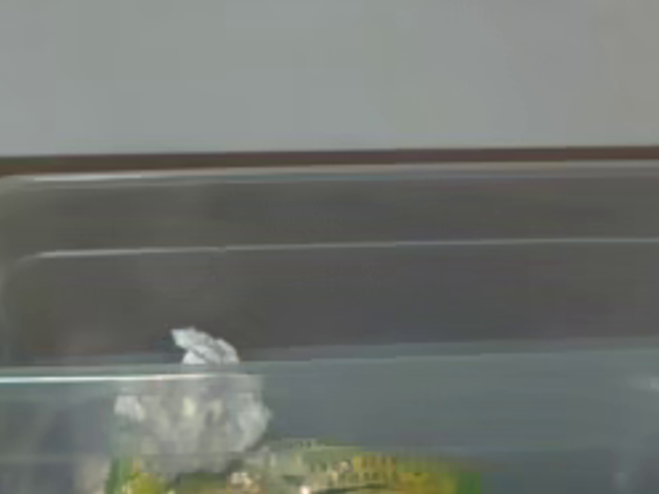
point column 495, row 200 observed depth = 36.1 cm
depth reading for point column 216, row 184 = 33.6 cm
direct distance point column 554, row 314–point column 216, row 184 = 16.2 cm
